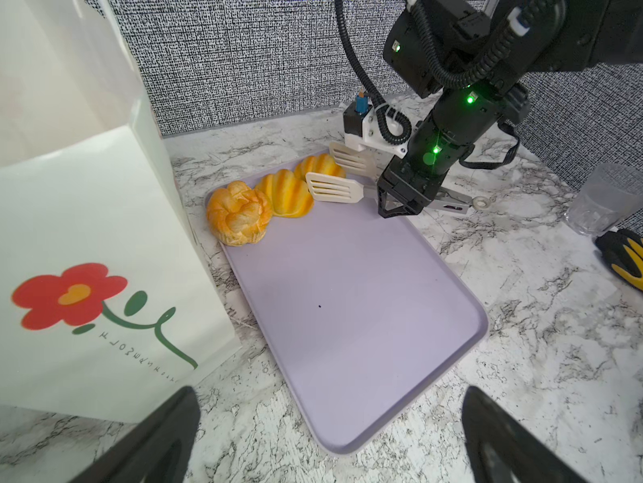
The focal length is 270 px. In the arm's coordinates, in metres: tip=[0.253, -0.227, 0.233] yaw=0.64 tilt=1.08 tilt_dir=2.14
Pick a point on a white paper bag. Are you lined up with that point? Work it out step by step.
White paper bag: pixel (81, 320)
Going straight down, the gripper lands at: (295, 429)
Offset right in the picture ≈ -0.115 m
Offset up in the picture ≈ 0.035 m
Picture right, in the arm's axes = (cos(yaw), sin(yaw)) = (cos(0.64), sin(0.64)) = (0.802, 0.597)
Picture up, in the arm's axes = (-sin(yaw), cos(yaw)) = (-0.597, 0.802)
Move = offset right * picture right + offset up * picture up = -0.115 * (0.802, 0.597) + 0.035 * (-0.597, 0.802) = (-0.113, -0.041) m
Target = tip + move = (0.253, -0.227) + (-0.113, -0.041) = (0.140, -0.268) m
Length of the move = sqrt((-0.113)^2 + (-0.041)^2) = 0.120 m
Lined up (within 0.02 m)? 0.120 >= 0.02, so no
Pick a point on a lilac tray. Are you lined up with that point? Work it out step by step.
Lilac tray: pixel (370, 317)
Going straight down, the gripper lands at: (295, 429)
Offset right in the picture ≈ 0.089 m
Offset up in the picture ≈ 0.113 m
Picture right, in the arm's axes = (cos(yaw), sin(yaw)) = (cos(0.64), sin(0.64)) = (0.802, 0.597)
Picture up, in the arm's axes = (-sin(yaw), cos(yaw)) = (-0.597, 0.802)
Move = offset right * picture right + offset up * picture up = 0.089 * (0.802, 0.597) + 0.113 * (-0.597, 0.802) = (0.004, 0.144) m
Target = tip + move = (0.253, -0.227) + (0.004, 0.144) = (0.257, -0.083) m
Length of the move = sqrt(0.004^2 + 0.144^2) = 0.144 m
Lined up (within 0.02 m)? 0.144 >= 0.02, so no
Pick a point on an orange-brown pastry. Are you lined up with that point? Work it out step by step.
Orange-brown pastry: pixel (239, 212)
Going straight down, the gripper lands at: (295, 429)
Offset right in the picture ≈ -0.088 m
Offset up in the picture ≈ 0.222 m
Picture right, in the arm's axes = (cos(yaw), sin(yaw)) = (cos(0.64), sin(0.64)) = (0.802, 0.597)
Picture up, in the arm's axes = (-sin(yaw), cos(yaw)) = (-0.597, 0.802)
Move = offset right * picture right + offset up * picture up = -0.088 * (0.802, 0.597) + 0.222 * (-0.597, 0.802) = (-0.203, 0.126) m
Target = tip + move = (0.253, -0.227) + (-0.203, 0.126) = (0.050, -0.101) m
Length of the move = sqrt((-0.203)^2 + 0.126^2) = 0.239 m
Lined up (within 0.02 m)? 0.239 >= 0.02, so no
